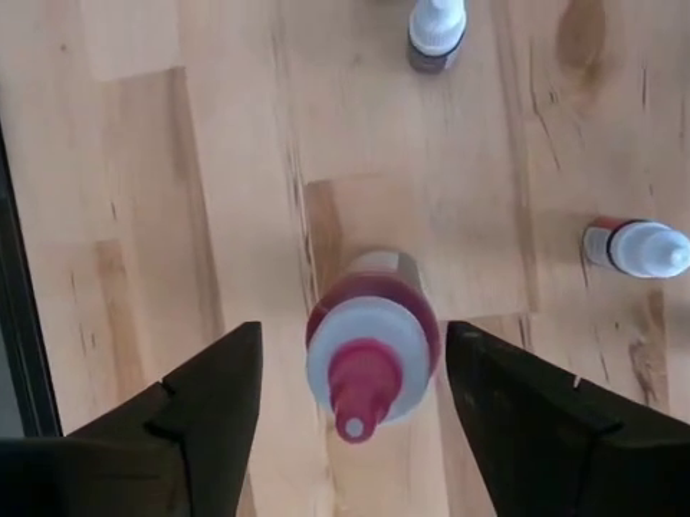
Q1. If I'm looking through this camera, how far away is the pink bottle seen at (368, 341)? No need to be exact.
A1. About 10 centimeters

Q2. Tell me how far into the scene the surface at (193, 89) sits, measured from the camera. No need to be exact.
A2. About 19 centimeters

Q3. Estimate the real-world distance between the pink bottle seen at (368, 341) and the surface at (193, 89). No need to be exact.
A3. About 15 centimeters

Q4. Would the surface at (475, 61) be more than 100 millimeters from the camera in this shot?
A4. Yes

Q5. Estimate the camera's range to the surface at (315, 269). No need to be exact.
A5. About 20 centimeters

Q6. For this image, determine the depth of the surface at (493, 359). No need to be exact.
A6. About 8 centimeters

